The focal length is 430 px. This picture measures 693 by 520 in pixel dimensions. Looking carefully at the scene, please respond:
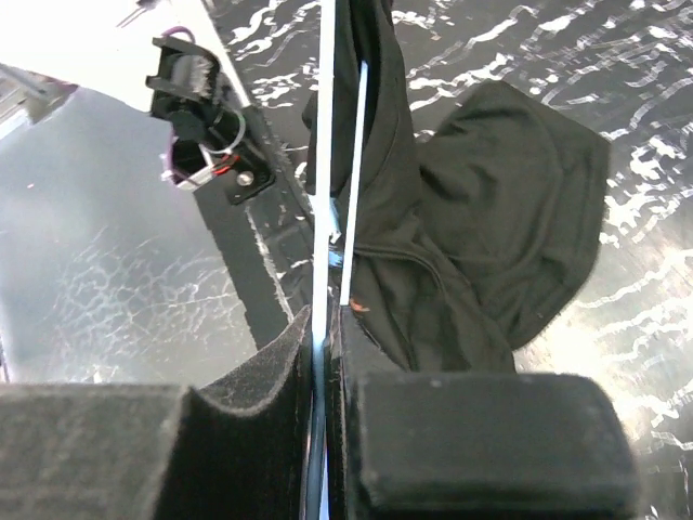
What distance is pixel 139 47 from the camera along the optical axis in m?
0.419

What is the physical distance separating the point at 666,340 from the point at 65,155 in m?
0.824

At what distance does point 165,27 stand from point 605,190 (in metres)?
0.664

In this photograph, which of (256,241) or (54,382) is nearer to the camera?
(256,241)

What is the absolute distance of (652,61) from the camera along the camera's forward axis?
1.428 ft

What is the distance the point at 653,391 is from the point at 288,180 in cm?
43.8

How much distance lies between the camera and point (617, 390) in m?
0.382

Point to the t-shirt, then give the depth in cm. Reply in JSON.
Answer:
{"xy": [488, 218], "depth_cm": 42.1}

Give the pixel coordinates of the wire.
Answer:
[325, 164]

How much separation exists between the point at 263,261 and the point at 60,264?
338 millimetres

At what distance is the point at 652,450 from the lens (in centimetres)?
3.1

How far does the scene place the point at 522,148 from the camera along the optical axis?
429 millimetres

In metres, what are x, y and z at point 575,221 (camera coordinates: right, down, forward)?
(0.219, -0.041, 0.405)

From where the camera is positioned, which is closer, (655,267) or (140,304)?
(655,267)

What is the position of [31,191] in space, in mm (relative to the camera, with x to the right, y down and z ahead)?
(-504, -116, 672)

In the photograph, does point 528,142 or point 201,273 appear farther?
point 201,273

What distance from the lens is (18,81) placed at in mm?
660

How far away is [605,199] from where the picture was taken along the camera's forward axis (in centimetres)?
41.9

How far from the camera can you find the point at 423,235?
0.426 m
